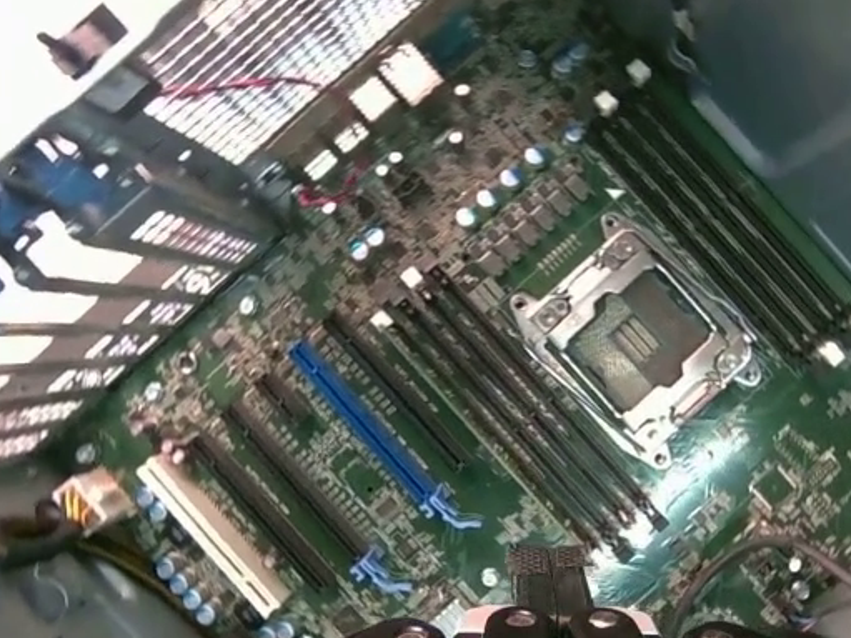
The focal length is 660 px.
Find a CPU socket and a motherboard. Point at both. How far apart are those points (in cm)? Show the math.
CPU socket: at (645, 347), depth ≈ 29.7 cm
Motherboard: at (535, 322), depth ≈ 29.6 cm
Difference across the image ≈ 5.1 cm
Depth difference = 29.7 - 29.6 = 0.1 cm
Distance = sqrt(difference across the image^2 + depth difference^2) = sqrt(5.1^2 + 0.1^2) = 5.1 cm
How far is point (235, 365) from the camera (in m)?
0.30
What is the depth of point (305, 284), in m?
0.30
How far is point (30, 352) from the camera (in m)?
0.22
